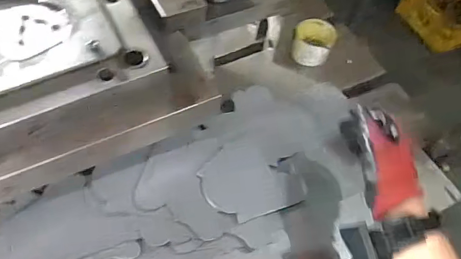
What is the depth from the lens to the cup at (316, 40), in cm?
70.3
